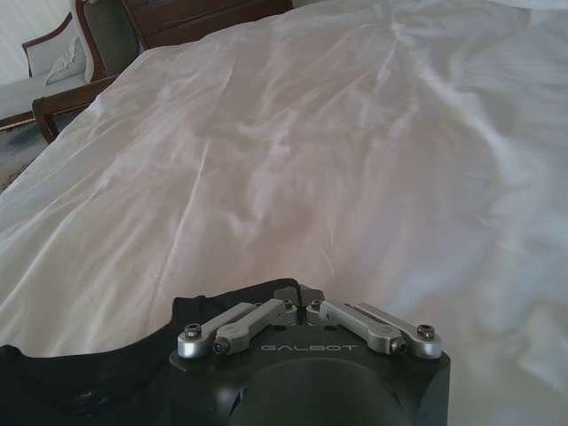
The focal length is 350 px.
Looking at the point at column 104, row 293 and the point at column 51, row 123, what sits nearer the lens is the point at column 104, row 293.
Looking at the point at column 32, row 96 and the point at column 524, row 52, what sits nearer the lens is the point at column 524, row 52.
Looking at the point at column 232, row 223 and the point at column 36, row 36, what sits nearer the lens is the point at column 232, row 223.
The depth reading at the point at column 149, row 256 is 393 mm.
